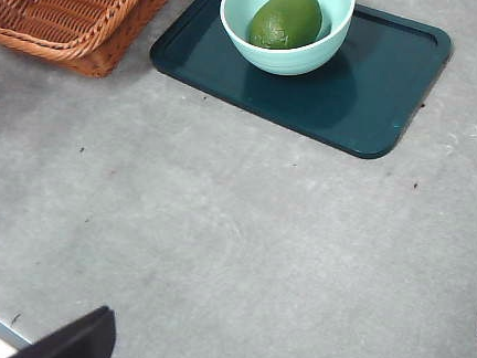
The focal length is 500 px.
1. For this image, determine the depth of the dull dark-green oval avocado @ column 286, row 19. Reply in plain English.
0.441 m, roughly.
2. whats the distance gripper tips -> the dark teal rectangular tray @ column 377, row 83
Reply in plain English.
It measures 0.373 m.
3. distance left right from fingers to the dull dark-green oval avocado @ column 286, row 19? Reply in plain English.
Just about 0.010 m to the left.
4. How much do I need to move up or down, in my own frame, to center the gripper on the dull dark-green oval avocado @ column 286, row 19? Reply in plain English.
About 0.063 m up.
